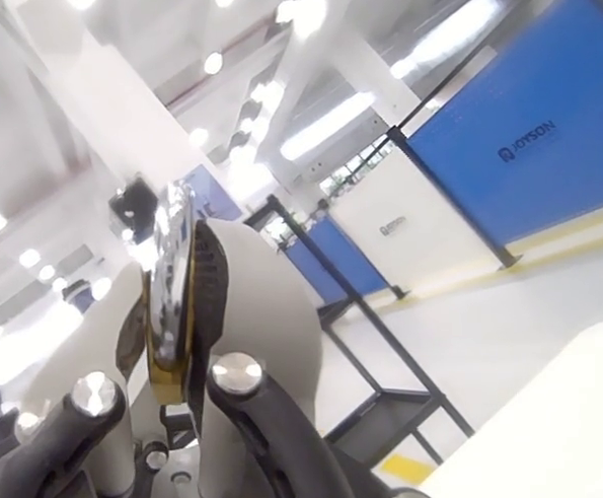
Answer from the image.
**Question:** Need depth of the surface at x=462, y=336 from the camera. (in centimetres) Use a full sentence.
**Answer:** From where the picture was taken, the surface at x=462, y=336 is about 271 centimeters away.

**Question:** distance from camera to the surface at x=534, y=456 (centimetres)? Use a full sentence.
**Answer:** The camera's distance to the surface at x=534, y=456 comes out to 55 centimeters.

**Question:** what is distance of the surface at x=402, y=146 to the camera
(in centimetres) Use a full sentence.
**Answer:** The depth of the surface at x=402, y=146 is 313 centimeters.

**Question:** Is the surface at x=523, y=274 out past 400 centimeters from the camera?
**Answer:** Nope

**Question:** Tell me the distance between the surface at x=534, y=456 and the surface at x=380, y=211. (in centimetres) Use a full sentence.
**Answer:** The Euclidean distance from the surface at x=534, y=456 to the surface at x=380, y=211 measures 309 centimeters.

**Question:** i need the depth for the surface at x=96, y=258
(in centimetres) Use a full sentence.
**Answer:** The distance between the lens and the surface at x=96, y=258 is 561 centimeters.

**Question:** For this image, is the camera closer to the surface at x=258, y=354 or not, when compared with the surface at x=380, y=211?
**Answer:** Yep

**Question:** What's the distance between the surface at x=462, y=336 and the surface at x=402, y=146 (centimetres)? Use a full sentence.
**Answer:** A string stretched from the surface at x=462, y=336 to the surface at x=402, y=146 would measure 116 centimeters.

